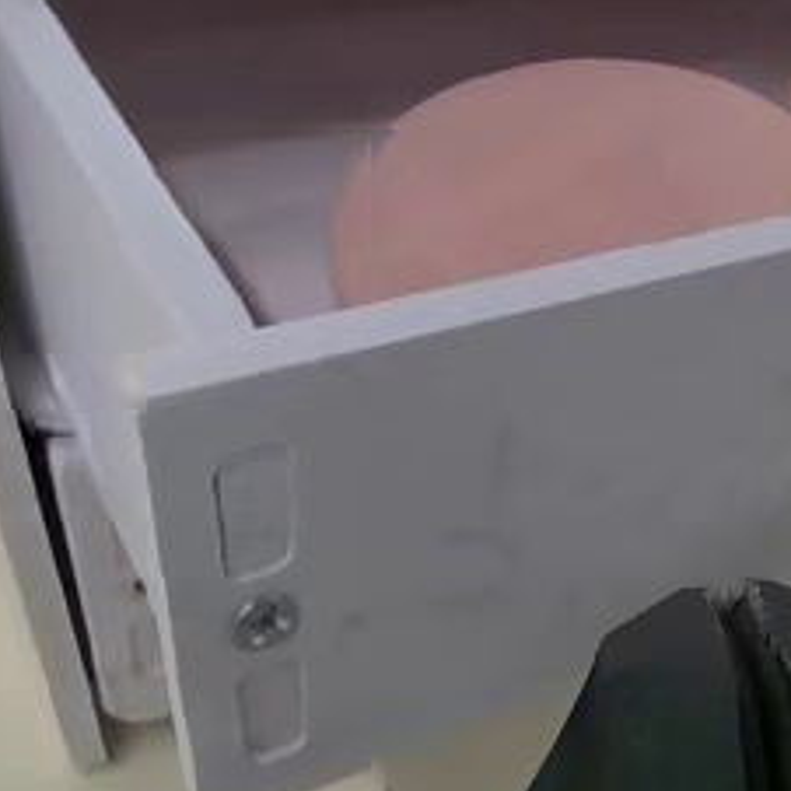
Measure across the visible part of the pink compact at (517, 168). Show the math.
True size ≈ 4.9 cm
Edges: (337, 207), (786, 112)
Size in the image = √((786 - 337)² + (207 - 112)²) = 459 px
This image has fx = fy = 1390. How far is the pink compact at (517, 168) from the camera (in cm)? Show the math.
Depth = focal length · true size / size in the image = 1390 · 4.9 / 459 = 14.8 cm
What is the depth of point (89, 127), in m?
0.112
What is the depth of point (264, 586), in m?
0.103
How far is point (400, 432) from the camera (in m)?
0.100
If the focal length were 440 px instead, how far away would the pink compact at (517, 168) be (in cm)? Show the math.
Depth = focal length · true size / size in the image = 440 · 4.9 / 459 = 4.7 cm
